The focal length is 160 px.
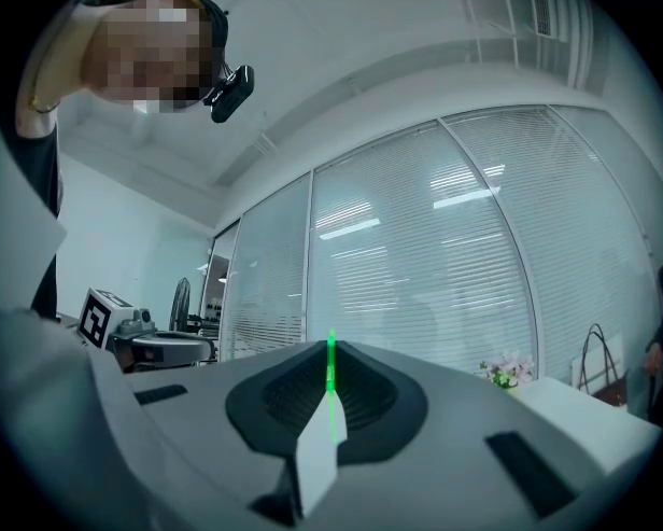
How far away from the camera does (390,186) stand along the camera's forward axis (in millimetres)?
838

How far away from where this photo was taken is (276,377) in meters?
0.064

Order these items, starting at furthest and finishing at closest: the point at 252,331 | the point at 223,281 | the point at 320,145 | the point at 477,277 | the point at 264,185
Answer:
the point at 223,281 → the point at 264,185 → the point at 320,145 → the point at 252,331 → the point at 477,277

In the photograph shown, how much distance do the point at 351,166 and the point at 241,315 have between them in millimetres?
1408

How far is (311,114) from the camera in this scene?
1507mm

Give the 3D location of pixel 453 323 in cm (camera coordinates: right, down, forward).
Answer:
(47.7, 22.7, 53.1)

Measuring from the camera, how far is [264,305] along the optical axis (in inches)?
42.25

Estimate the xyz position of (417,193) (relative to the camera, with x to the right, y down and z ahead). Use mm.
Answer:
(442, -371, 745)

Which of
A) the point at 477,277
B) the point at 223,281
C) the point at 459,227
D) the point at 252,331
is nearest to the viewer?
the point at 477,277

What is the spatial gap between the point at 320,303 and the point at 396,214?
0.612m

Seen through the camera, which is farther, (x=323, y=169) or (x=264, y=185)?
(x=264, y=185)

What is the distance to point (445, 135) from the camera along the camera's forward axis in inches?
28.07

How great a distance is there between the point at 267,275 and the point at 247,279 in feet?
0.887

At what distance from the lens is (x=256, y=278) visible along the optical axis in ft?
3.932

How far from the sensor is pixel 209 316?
6.035 ft

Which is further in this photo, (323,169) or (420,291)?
(323,169)

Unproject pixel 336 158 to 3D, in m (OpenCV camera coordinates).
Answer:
(0.039, -0.809, 1.104)

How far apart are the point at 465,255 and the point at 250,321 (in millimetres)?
1366

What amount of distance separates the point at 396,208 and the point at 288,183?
3.262 feet

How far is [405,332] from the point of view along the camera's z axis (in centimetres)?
62.0

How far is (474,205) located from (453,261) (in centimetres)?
29.4

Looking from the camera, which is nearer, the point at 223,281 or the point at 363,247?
the point at 363,247

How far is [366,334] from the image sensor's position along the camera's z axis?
2.299 feet
